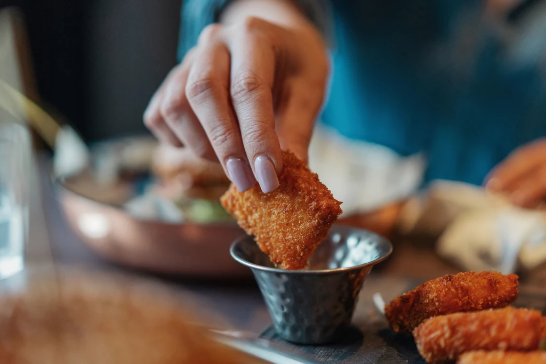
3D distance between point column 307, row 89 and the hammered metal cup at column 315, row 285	4.5 inches
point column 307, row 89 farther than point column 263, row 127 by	2.5 inches
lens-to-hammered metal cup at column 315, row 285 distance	10.9 inches
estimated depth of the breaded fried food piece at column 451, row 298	10.7 inches
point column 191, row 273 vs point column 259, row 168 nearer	Point column 259, row 168
